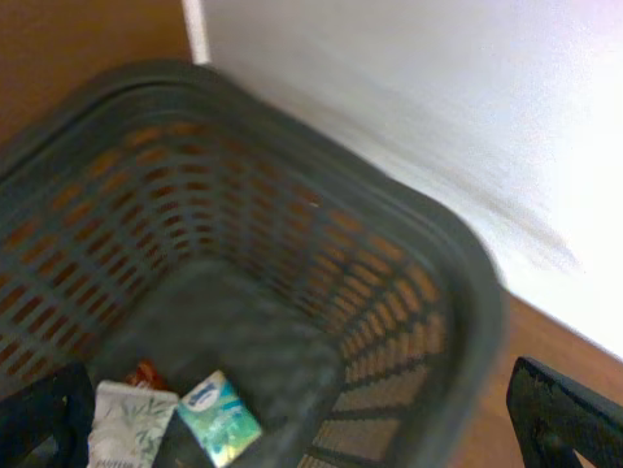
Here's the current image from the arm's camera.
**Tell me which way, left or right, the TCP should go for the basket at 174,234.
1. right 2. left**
2

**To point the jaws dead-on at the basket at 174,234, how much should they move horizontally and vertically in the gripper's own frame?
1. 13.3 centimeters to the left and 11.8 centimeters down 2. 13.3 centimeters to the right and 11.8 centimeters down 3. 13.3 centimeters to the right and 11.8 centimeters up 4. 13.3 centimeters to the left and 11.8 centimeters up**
1

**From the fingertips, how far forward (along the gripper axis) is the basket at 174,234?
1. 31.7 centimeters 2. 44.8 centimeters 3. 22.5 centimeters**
1

